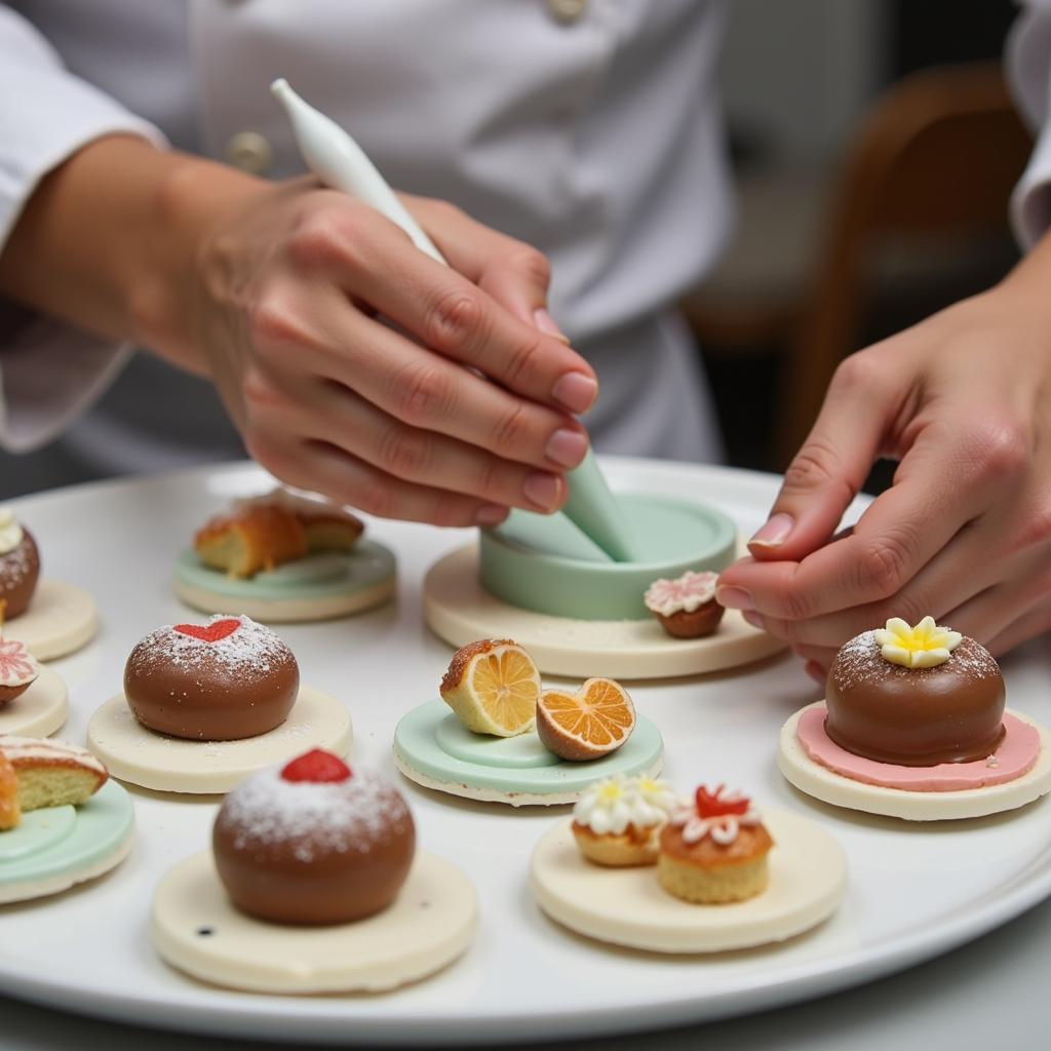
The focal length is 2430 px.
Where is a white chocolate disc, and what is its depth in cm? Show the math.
Pixel: (578, 637)
Edges: (424, 602), (780, 650)
Span in pixels = sqrt((780 - 424)**2 + (650 - 602)**2) = 359 px
True span ~ 11.8 cm
Depth = focal length * true span / span in pixels = 2430 * 11.8 / 359 = 79.9 cm
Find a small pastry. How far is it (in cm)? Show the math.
Pixel: (313, 842)
Edges: (212, 846), (414, 838)
Span in pixels = sqrt((414 - 212)**2 + (846 - 838)**2) = 202 px
True span ~ 5.0 cm
Depth = focal length * true span / span in pixels = 2430 * 5.0 / 202 = 60.1 cm
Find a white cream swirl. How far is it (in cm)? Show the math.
Pixel: (624, 805)
Edges: (573, 813), (675, 798)
Span in pixels = sqrt((675 - 573)**2 + (813 - 798)**2) = 103 px
True span ~ 2.7 cm
Depth = focal length * true span / span in pixels = 2430 * 2.7 / 103 = 63.7 cm
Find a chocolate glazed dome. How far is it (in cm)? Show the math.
Pixel: (916, 705)
Edges: (827, 699), (1002, 711)
Span in pixels = sqrt((1002 - 827)**2 + (711 - 699)**2) = 175 px
True span ~ 5.0 cm
Depth = focal length * true span / span in pixels = 2430 * 5.0 / 175 = 69.4 cm
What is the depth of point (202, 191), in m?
0.884
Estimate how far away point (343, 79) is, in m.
0.965
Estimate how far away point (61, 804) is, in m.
0.658
